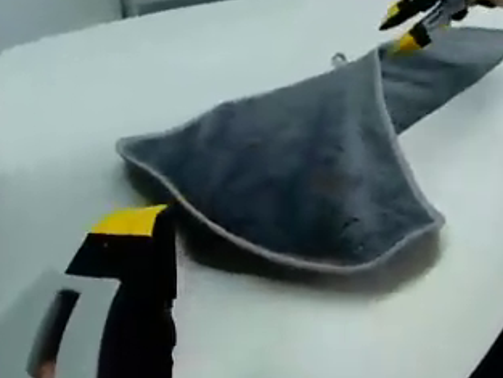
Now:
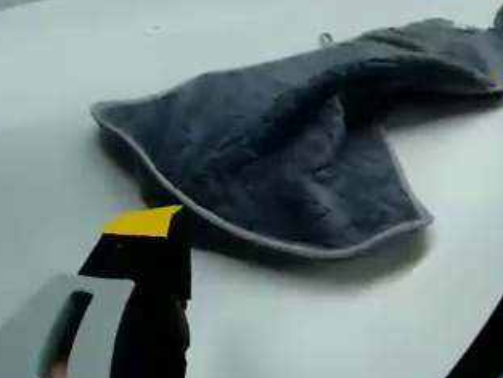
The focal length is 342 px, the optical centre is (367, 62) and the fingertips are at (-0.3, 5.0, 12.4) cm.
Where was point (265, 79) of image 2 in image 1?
[282, 104]
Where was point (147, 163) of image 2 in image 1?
[174, 194]
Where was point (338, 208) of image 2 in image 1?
[355, 223]
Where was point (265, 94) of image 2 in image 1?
[282, 118]
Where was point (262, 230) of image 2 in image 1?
[286, 250]
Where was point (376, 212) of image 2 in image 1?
[392, 223]
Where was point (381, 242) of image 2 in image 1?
[397, 251]
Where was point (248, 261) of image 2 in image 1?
[273, 280]
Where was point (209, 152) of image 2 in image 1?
[231, 178]
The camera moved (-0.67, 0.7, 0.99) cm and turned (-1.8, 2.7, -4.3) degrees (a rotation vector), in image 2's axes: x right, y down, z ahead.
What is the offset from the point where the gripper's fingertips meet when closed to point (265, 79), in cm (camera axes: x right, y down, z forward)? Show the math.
Same point in image 1: (282, 104)
Lens distortion: small
Corrected for the turn = (282, 104) rotated by (1.8, -2.7, 4.3) degrees = (262, 86)
Disparity in y = 86 - 79 = 7 px, too small to triangulate
Depth ~ 36.6 cm
Right of the camera ~ -11.3 cm
Down from the camera ~ 1.8 cm
Offset = (right, down, depth) - fingertips = (-11.3, 1.8, 36.6) - (-0.3, 5.0, 12.4) = (-11.0, -3.2, 24.2) cm
Between the fingers? no
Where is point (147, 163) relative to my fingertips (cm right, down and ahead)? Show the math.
Same point in image 1: (174, 194)
Lens distortion: too large to triangulate
Depth ~ 17.3 cm
Right of the camera ~ -13.7 cm
Down from the camera ~ 6.2 cm
Offset = (right, down, depth) - fingertips = (-13.7, 6.2, 17.3) - (-0.3, 5.0, 12.4) = (-13.4, 1.2, 4.9) cm
Between the fingers? no
